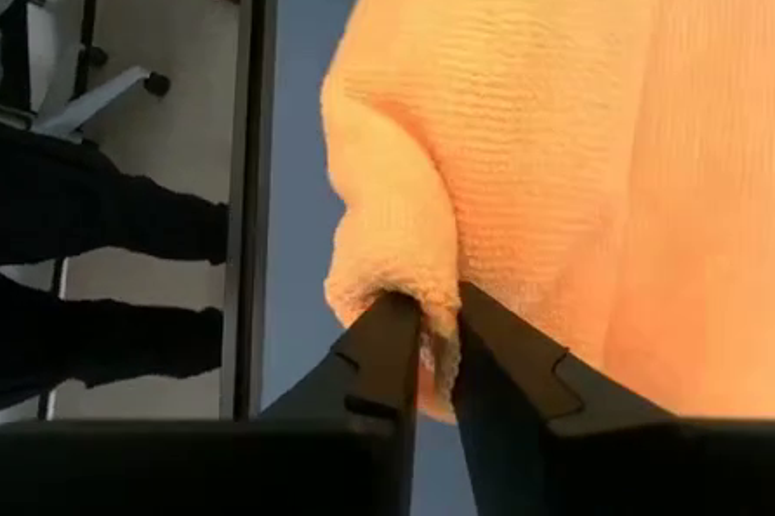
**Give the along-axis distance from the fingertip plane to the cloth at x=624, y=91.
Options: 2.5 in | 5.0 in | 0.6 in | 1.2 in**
1.2 in

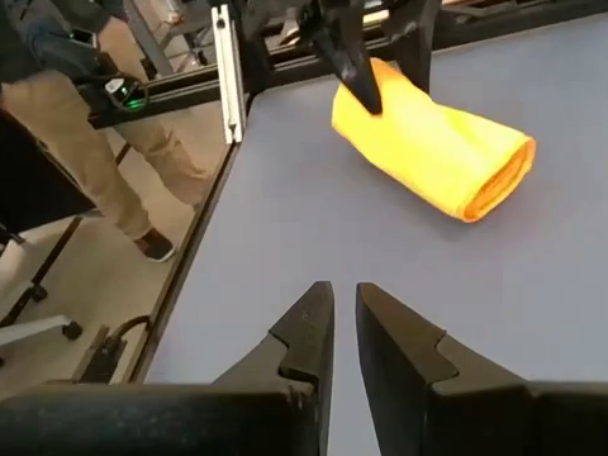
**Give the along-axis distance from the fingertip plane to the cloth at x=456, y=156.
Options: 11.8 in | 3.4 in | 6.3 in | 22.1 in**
6.3 in

